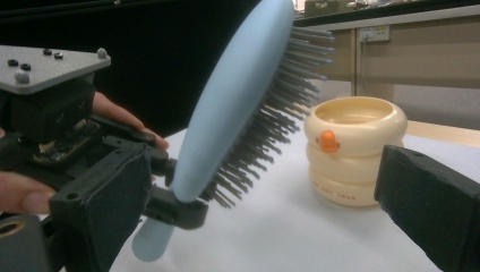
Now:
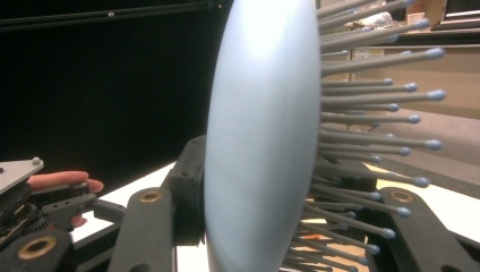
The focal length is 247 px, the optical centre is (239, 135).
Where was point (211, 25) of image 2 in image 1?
[214, 10]
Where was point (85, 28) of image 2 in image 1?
[93, 17]
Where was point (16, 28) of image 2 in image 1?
[28, 18]
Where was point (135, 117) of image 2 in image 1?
[145, 104]
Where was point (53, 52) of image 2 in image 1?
[64, 41]
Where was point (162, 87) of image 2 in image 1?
[169, 74]
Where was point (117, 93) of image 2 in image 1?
[126, 80]
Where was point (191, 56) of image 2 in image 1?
[197, 41]
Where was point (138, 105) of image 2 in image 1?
[147, 92]
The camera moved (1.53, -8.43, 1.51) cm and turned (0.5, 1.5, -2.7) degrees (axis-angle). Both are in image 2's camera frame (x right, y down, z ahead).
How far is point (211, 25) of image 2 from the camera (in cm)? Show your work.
Match in image 1: (214, 10)
Lens distortion: small
Without the rotation = (214, 10) rotated by (-0.5, -1.5, 2.7) degrees = (213, 11)
Shift in y = 11 - 25 = -14 px
Pixels from centre = 11 - 135 = -124 px
Depth = (focal length * move down - pixels from centre * move ahead) / shift = (247 * (-8.43) - (-124) * 1.51) / (-14) = (-2082.21 - (-187.24)) / (-14) = -1894.97 / (-14) = 135.4 cm
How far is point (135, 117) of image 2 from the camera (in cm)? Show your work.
Match in image 1: (145, 104)
Lens distortion: small
Without the rotation = (145, 104) rotated by (-0.5, -1.5, 2.7) degrees = (139, 101)
Shift in y = 101 - 117 = -16 px
Pixels from centre = 101 - 135 = -34 px
Depth = (focal length * move down - pixels from centre * move ahead) / shift = (247 * (-8.43) - (-34) * 1.51) / (-16) = (-2082.21 - (-51.34)) / (-16) = -2030.87 / (-16) = 126.9 cm
